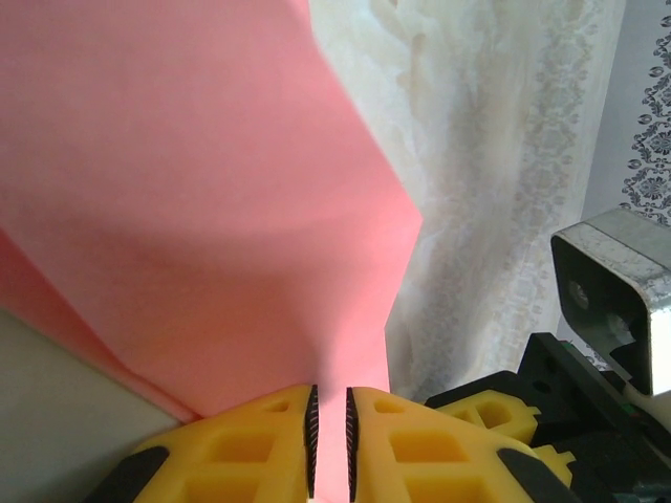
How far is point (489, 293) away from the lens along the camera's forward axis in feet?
0.754

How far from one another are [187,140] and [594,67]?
0.449 metres

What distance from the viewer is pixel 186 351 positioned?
0.235 ft

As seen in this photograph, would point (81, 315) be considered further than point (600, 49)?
No

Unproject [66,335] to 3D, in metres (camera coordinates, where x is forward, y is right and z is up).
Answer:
(0.055, -0.035, -0.011)

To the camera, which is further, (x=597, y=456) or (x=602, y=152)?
(x=602, y=152)

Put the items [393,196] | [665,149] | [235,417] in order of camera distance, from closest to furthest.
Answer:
[235,417] → [393,196] → [665,149]

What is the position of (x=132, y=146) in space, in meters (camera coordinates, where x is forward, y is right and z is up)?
(0.057, -0.027, 0.015)

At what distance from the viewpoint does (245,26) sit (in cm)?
6.8

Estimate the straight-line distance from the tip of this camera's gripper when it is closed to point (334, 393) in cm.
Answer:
1.9

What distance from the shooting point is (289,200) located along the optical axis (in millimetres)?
85

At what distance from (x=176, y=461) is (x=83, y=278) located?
3.0 cm

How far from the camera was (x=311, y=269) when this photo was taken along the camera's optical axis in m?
0.095

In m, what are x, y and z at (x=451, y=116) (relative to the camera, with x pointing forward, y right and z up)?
(0.142, 0.042, 0.048)

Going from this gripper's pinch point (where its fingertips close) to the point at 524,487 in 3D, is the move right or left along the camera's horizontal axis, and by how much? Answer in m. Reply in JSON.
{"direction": "right", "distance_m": 0.026}

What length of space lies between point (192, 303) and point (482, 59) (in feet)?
0.469

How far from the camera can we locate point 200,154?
0.066 metres

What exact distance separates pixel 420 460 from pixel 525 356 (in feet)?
0.414

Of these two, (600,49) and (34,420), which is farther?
(600,49)

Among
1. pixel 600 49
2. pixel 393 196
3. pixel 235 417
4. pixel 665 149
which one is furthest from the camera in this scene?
pixel 665 149

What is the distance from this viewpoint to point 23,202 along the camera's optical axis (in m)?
0.048

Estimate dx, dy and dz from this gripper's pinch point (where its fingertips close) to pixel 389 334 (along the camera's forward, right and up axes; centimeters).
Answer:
(4.3, 1.9, 0.8)

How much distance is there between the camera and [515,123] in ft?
0.679

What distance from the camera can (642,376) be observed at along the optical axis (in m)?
0.123

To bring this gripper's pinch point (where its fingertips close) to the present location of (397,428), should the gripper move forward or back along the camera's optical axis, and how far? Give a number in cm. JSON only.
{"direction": "back", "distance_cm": 2.3}

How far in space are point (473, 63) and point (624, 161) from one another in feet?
1.795
